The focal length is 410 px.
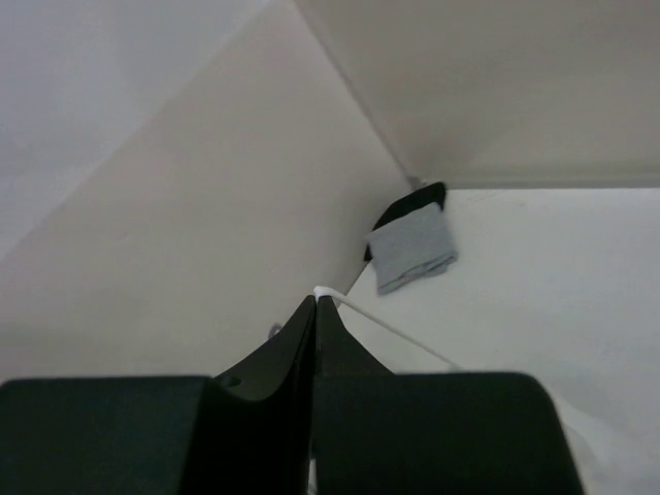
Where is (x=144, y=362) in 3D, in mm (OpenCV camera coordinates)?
(-343, 205, 740)

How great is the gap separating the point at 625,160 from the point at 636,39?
0.219 m

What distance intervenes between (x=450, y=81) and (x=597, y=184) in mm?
326

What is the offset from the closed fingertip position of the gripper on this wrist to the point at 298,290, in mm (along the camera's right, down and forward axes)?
(-72, 71, 792)

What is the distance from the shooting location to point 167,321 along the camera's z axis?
0.758 metres

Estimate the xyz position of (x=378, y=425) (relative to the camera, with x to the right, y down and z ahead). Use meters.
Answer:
(0.004, 0.013, 0.031)

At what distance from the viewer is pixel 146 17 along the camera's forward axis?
672 mm

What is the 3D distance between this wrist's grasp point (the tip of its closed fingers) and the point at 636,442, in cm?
51.4

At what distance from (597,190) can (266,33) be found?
698mm

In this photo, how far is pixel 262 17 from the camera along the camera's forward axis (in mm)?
802

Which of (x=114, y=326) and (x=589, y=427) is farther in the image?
(x=114, y=326)

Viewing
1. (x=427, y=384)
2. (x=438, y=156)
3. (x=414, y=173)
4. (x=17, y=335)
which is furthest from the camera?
(x=414, y=173)

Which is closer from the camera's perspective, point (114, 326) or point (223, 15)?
point (114, 326)

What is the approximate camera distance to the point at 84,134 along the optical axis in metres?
0.636

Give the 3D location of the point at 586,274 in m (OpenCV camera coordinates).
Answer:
(0.397, 0.037, 0.627)

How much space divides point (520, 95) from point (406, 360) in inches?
19.81

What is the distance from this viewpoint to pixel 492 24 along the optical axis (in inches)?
24.39

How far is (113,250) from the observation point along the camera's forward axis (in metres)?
0.685

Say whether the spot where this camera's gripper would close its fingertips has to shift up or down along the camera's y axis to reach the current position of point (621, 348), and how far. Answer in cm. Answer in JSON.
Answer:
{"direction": "down", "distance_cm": 11.0}

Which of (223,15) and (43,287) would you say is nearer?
(43,287)

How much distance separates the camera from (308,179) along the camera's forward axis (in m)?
0.921

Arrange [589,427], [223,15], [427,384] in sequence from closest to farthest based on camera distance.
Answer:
[427,384] < [589,427] < [223,15]

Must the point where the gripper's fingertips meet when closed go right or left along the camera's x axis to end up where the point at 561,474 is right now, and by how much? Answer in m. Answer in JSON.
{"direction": "right", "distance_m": 0.022}

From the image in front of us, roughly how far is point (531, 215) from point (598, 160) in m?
0.142

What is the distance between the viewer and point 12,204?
1.936ft

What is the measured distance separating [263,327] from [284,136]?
1.366 feet

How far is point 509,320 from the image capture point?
0.656 meters
